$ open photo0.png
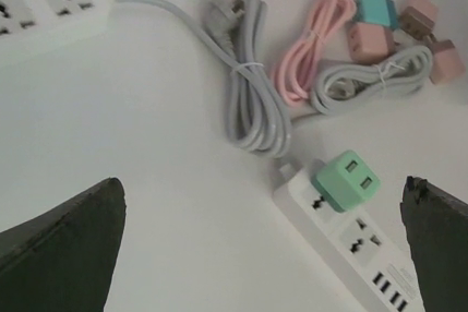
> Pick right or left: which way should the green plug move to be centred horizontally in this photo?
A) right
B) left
B)
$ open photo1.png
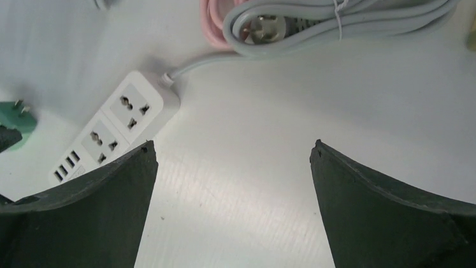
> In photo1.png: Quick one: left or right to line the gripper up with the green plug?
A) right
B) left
B)
